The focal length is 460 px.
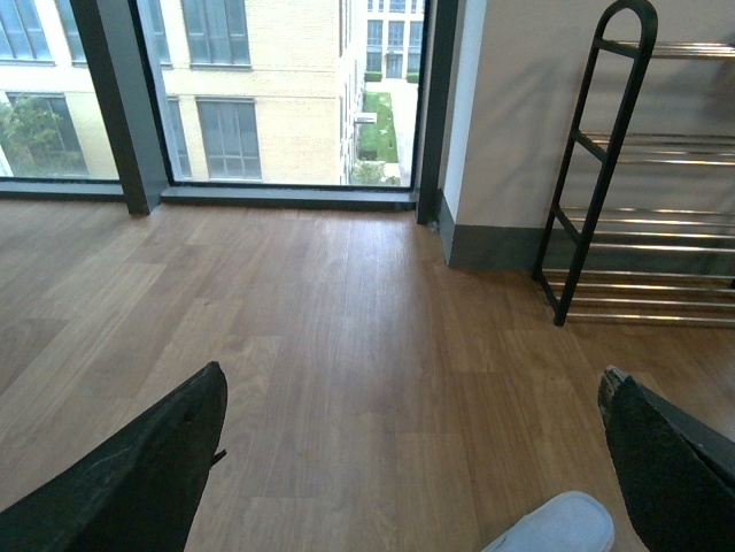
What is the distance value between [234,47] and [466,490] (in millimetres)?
1349

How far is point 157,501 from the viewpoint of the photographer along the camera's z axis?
73 mm

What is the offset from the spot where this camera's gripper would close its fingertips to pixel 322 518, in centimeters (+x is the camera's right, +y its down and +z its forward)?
(-6.6, 27.9, 48.1)

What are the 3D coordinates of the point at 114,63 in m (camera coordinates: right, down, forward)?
(-0.682, -0.589, 1.225)

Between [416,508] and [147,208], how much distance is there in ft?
4.07

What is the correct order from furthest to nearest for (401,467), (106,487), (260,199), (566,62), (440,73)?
1. (260,199)
2. (440,73)
3. (566,62)
4. (401,467)
5. (106,487)

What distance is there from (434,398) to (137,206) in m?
1.15

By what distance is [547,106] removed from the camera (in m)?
0.90

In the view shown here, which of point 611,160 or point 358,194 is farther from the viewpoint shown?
point 358,194

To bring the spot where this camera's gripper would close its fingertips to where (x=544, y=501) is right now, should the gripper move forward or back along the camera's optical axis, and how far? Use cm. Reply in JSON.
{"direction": "forward", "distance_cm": 50.1}

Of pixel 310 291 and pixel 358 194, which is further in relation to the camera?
pixel 358 194

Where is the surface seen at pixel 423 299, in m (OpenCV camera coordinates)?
(0.121, 0.037, 0.991)

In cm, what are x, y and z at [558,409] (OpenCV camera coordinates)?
(30.7, 20.4, 73.1)

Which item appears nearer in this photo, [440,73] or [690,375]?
[690,375]

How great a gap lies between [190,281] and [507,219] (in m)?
0.74

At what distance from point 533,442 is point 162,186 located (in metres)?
1.33

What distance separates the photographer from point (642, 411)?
8.4cm

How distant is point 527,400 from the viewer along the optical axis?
2.451 feet

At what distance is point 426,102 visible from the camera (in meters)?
1.19

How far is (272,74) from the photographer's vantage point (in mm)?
1404

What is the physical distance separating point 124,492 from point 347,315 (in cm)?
87.8

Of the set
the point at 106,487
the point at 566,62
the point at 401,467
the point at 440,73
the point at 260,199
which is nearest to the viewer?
the point at 106,487

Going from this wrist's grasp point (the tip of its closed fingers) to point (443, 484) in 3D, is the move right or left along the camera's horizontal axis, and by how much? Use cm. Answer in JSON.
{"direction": "right", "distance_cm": 9.6}

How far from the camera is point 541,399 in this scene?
2.458ft

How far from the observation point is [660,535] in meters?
0.08

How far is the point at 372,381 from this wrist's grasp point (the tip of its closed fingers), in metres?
0.70

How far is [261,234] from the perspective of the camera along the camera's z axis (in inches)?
49.37
